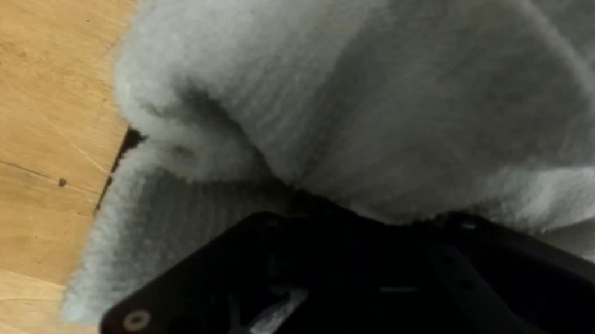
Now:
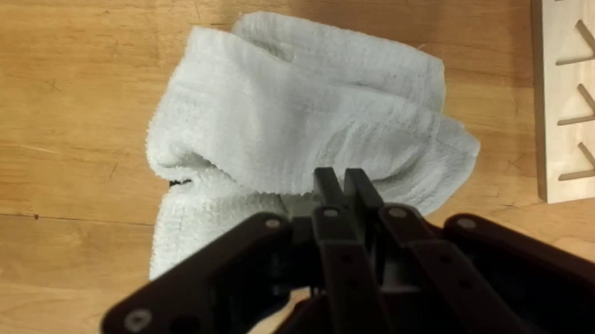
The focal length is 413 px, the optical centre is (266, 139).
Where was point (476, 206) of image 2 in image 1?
hidden
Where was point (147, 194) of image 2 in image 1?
[38, 125]
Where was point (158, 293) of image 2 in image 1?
on the gripper
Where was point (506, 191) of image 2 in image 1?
hidden
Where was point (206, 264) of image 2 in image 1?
on the gripper
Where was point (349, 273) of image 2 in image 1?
on the gripper
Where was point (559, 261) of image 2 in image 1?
on the gripper
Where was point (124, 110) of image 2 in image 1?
out of view
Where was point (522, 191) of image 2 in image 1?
hidden
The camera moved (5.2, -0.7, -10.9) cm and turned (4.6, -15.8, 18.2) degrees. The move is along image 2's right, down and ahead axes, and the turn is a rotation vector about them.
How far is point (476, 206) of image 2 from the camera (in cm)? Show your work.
Match in image 1: hidden, so can't triangulate
Depth by eye ≈ 36.4 cm
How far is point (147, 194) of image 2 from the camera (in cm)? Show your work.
Match in image 1: (38, 125)
Lens distortion: small
Without the rotation = (38, 125) rotated by (-4.6, 15.8, -18.2) degrees = (178, 206)
Disparity in x = 178 - 147 = 31 px
Pixels from centre = 178 - 266 = -88 px
Depth = (focal length * move right - pixels from centre * move ahead) / disparity = (413 * 5.2 - (-88) * (-10.9)) / 31 = (2147.6 - 959.2) / 31 = 1188.4 / 31 = 38.3 cm
